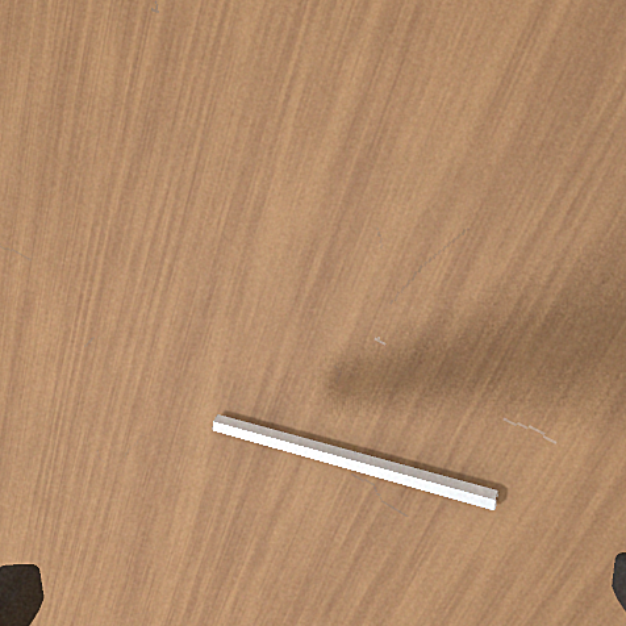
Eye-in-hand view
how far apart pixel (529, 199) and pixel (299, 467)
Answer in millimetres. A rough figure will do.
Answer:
About 97 millimeters, straight-line.
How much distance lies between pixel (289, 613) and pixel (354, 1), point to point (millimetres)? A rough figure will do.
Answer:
Just about 175 millimeters.
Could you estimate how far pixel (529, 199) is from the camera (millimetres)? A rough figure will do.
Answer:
Somewhere near 127 millimeters.
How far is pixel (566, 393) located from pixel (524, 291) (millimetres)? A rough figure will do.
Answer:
That's roughly 26 millimeters.
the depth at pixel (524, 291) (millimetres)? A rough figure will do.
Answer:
That's 131 millimeters.
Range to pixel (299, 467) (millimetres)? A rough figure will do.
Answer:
I'd estimate 167 millimeters.
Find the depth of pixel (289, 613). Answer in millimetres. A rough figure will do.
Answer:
Pixel (289, 613) sits about 179 millimeters away.
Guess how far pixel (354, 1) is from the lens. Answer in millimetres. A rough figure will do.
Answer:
The camera is 135 millimeters from pixel (354, 1).
